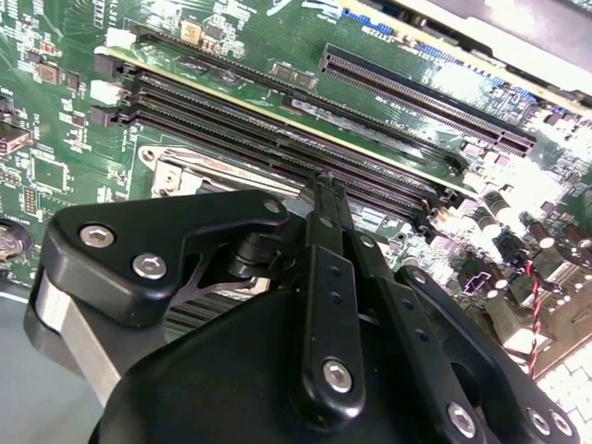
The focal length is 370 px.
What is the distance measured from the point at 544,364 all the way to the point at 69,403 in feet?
0.777

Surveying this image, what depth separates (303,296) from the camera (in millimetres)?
82

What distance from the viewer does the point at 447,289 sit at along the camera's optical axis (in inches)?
7.78

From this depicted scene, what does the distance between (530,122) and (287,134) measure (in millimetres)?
99

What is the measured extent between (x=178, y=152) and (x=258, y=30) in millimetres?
62

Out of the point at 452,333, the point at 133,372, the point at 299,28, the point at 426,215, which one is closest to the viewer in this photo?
the point at 133,372

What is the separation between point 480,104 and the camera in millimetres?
144

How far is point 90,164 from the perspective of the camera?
6.73 inches

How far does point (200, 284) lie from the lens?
3.97 inches

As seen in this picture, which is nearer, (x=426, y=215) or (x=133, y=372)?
(x=133, y=372)

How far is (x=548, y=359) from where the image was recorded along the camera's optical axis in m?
0.174

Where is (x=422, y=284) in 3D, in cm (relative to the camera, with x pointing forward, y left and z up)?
(11.4, -4.0, -2.0)

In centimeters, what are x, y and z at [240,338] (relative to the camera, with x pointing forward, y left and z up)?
(7.1, 1.0, -2.3)

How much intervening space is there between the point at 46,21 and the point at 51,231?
115 mm

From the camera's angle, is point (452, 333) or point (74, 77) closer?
point (452, 333)

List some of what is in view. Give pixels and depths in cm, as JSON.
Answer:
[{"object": "motherboard", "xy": [55, 139], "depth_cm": 16.5}]

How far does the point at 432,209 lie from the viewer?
0.156m

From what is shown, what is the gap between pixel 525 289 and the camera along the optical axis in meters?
0.181
